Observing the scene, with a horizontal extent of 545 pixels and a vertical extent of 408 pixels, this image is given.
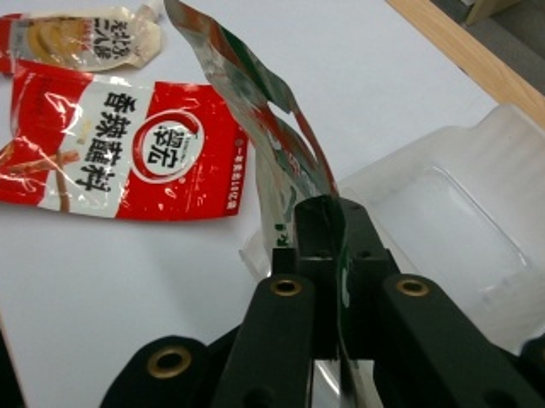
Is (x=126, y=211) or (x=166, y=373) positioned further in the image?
(x=126, y=211)

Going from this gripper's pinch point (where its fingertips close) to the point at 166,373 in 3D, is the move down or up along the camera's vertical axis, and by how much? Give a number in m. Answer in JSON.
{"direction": "down", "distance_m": 0.018}

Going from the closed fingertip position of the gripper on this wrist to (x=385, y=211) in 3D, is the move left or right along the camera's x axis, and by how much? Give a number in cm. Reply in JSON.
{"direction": "right", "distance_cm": 8.5}

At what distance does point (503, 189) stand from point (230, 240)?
232mm

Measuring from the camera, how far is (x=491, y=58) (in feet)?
1.494

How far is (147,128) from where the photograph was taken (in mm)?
347

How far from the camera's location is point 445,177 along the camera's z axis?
13.37 inches

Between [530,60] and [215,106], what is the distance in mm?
1497

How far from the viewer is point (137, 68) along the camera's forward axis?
387 mm

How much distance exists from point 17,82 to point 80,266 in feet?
0.634

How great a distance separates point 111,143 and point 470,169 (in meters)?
0.320

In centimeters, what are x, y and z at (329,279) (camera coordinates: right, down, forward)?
(1.2, 1.6, 7.8)

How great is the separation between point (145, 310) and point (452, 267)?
24.4 centimetres

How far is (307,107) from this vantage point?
37.3 centimetres

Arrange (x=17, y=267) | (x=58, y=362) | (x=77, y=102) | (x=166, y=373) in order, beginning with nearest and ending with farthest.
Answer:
(x=166, y=373), (x=58, y=362), (x=17, y=267), (x=77, y=102)

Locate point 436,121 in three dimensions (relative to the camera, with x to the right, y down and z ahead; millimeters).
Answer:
(171, -86, 373)

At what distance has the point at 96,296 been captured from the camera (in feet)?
0.904

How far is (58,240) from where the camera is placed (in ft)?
0.967

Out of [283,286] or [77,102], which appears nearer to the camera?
[283,286]

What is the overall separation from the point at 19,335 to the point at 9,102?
0.220 metres

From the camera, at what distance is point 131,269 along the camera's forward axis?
28.6cm

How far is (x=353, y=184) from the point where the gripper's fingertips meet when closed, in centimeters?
22.8

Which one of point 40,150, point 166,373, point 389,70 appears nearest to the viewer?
point 166,373

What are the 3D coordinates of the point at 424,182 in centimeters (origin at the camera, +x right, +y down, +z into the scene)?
(14.2, -2.0, 33.6)

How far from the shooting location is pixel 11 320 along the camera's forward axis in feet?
0.871

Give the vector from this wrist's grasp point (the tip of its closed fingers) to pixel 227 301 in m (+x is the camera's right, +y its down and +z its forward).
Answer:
(-0.048, 0.067, 0.167)

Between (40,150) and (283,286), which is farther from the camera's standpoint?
(40,150)
